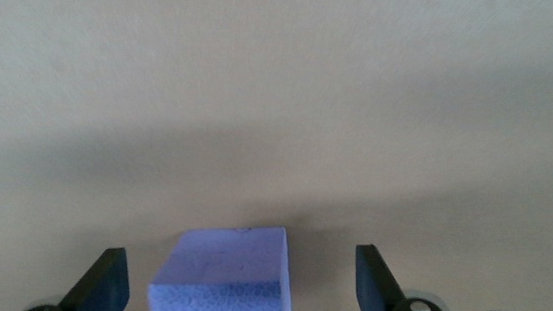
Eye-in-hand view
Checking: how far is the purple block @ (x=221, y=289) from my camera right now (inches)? 5.9 inches
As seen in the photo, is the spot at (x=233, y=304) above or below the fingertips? below
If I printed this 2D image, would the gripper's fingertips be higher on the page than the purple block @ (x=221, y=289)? yes
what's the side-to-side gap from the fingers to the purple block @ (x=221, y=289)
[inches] left by 0.3 inches
